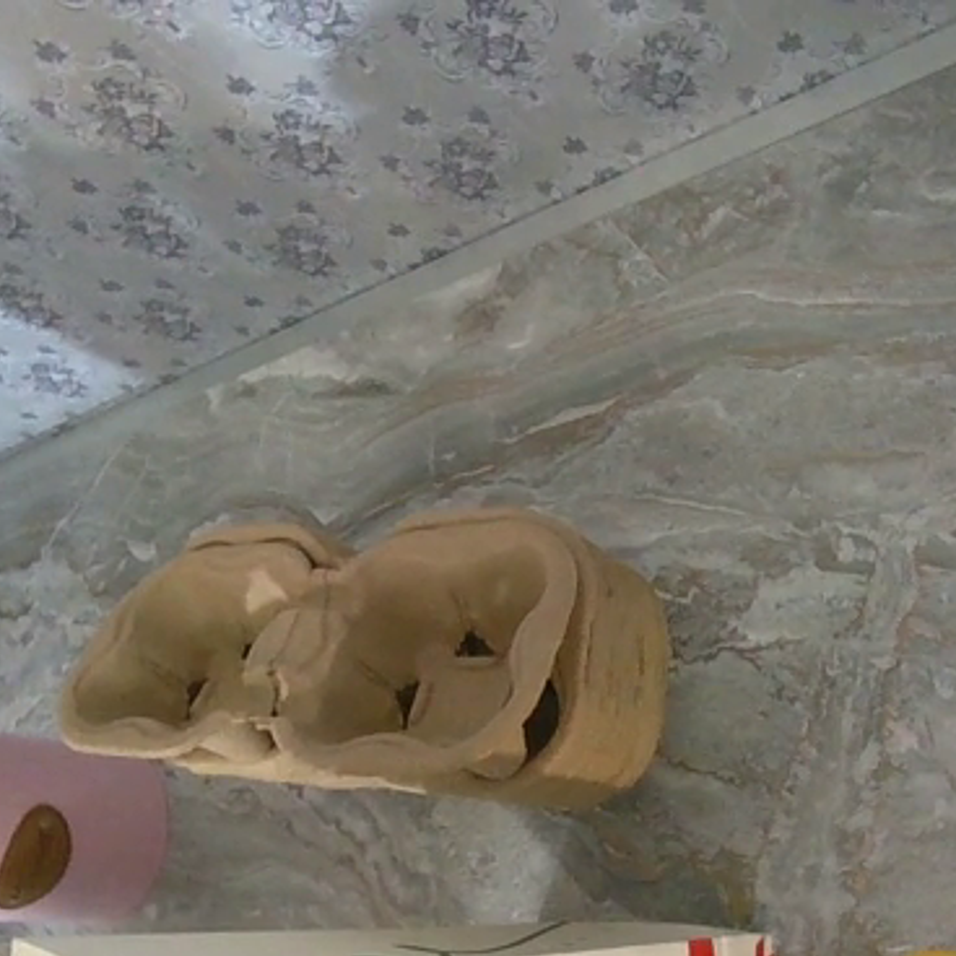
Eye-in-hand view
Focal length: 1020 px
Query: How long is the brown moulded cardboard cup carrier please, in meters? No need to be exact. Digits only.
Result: 0.24
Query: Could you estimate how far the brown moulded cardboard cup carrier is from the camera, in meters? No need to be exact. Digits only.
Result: 0.38
